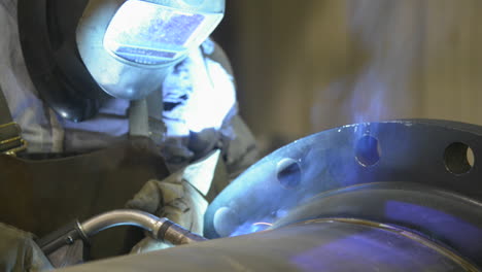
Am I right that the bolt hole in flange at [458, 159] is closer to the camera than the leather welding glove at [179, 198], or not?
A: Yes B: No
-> A
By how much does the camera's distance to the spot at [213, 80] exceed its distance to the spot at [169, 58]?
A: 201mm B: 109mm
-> A
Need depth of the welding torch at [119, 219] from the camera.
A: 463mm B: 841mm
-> B
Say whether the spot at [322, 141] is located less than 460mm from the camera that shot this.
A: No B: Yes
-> A
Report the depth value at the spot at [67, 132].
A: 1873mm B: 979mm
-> B
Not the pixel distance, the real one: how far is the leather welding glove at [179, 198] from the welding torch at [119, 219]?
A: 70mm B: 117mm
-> B
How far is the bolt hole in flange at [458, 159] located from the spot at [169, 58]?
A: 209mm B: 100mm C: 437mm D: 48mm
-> C
